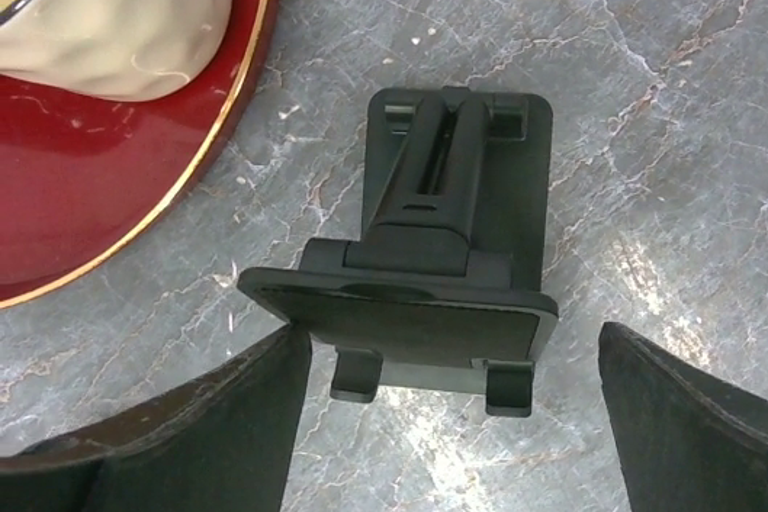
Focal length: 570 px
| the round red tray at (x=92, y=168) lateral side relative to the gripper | left |
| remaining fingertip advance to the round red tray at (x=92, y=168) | 0.098 metres |
